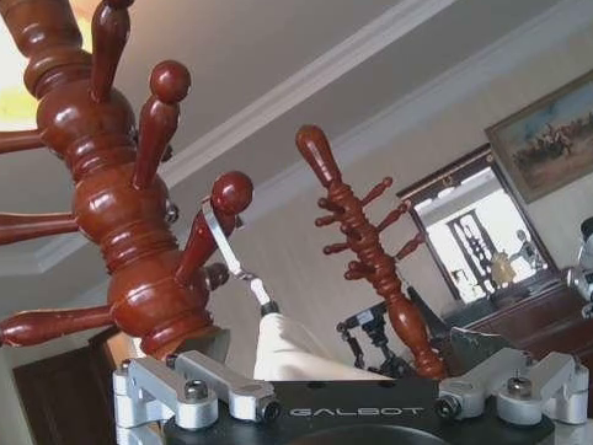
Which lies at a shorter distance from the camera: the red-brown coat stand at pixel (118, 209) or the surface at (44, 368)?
In the depth comparison of the red-brown coat stand at pixel (118, 209) and the surface at (44, 368), the closer one is the red-brown coat stand at pixel (118, 209).
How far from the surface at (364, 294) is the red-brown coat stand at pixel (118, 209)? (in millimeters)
A straight line from the red-brown coat stand at pixel (118, 209) to the surface at (364, 294) would be 3372 millimeters long.
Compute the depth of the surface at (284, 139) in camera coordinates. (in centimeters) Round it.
The surface at (284, 139) is at a depth of 330 centimeters.
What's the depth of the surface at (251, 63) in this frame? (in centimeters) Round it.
The surface at (251, 63) lies at roughly 254 centimeters from the camera.
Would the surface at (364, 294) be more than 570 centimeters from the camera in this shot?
No
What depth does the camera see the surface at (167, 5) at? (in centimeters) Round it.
The camera is separated from the surface at (167, 5) by 194 centimeters.
